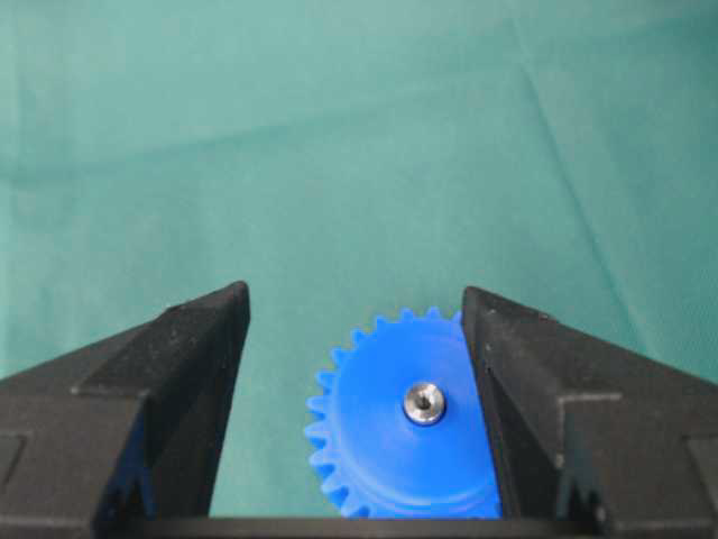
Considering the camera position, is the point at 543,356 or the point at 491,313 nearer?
the point at 543,356

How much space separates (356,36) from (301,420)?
0.193 meters

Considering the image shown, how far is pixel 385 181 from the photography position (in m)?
0.317

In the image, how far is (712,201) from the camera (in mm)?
295

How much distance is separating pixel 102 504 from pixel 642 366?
0.075 metres

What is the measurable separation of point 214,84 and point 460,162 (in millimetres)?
127

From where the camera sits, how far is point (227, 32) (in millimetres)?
369

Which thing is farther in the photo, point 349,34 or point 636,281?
point 349,34

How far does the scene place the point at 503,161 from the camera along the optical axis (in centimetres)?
31.5

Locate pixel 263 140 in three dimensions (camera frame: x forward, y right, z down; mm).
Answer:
(335, -42, -64)

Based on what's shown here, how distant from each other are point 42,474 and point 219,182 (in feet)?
0.844

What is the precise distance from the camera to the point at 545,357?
11.0cm

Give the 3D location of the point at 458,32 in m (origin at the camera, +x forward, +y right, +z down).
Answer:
(0.351, 0.050, -0.120)

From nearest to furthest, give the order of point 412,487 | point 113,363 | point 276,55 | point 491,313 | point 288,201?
1. point 113,363
2. point 491,313
3. point 412,487
4. point 288,201
5. point 276,55

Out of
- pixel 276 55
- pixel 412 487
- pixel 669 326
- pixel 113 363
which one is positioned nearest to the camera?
pixel 113 363

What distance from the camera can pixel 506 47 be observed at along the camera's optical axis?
0.344 metres

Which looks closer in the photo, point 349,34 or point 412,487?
point 412,487

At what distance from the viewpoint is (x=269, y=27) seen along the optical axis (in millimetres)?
367

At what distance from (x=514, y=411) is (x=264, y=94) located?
0.255 metres

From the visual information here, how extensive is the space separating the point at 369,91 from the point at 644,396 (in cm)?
26.8

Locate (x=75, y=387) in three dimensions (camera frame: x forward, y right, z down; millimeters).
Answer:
(94, -36, 14)

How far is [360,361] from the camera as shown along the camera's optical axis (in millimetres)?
235

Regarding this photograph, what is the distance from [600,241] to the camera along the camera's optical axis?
29.2 centimetres
